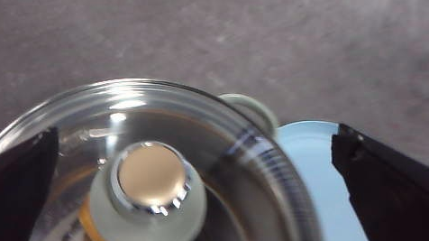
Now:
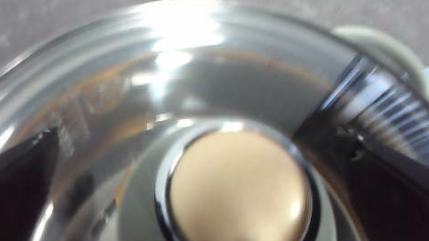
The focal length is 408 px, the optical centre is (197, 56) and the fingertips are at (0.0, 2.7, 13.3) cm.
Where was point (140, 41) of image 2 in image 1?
[96, 104]
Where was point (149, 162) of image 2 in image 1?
[105, 168]
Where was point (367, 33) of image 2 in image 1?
[245, 98]
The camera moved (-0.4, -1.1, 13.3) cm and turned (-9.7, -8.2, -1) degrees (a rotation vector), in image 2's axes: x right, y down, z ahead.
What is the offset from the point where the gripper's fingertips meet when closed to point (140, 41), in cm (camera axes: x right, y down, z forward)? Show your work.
Match in image 1: (96, 104)
Lens distortion: small
Without the rotation = (96, 104) rotated by (9.7, 8.2, 1) degrees = (157, 33)
Disparity in x = 157 - 140 = 17 px
Pixels from centre = 157 - 197 = -40 px
Depth = (focal length * move right - pixels from centre * move ahead) / disparity = (408 * (-0.4) - (-40) * 13.3) / 17 = (-163.2 - (-532)) / 17 = 368.8 / 17 = 21.7 cm
Right of the camera = (x - centre x) * depth / focal length = (140 - 197) * 21.7 / 408 = -3.0 cm
Down from the camera = (y - centre y) * depth / focal length = (41 - 56) * 21.7 / 408 = -0.8 cm
Offset = (right, down, depth) - fingertips = (-3.0, -0.8, 21.7) - (0.0, 2.7, 13.3) = (-3.0, -3.5, 8.4) cm
Between the fingers? no
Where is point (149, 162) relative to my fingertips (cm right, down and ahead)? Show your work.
Match in image 1: (105, 168)
Lens distortion: small
Without the rotation = (105, 168) rotated by (9.7, 8.2, 1) degrees = (166, 94)
Disparity in y = 94 - 162 = -68 px
Pixels from centre = 94 - 56 = 38 px
Depth = (focal length * move down - pixels from centre * move ahead) / disparity = (408 * (-1.1) - 38 * 13.3) / (-68) = (-448.8 - 505.4) / (-68) = -954.2 / (-68) = 14.0 cm
Right of the camera = (x - centre x) * depth / focal length = (149 - 197) * 14.0 / 408 = -1.6 cm
Down from the camera = (y - centre y) * depth / focal length = (162 - 56) * 14.0 / 408 = 3.6 cm
Offset = (right, down, depth) - fingertips = (-1.6, 3.6, 14.0) - (0.0, 2.7, 13.3) = (-1.6, 0.9, 0.7) cm
Between the fingers? maybe
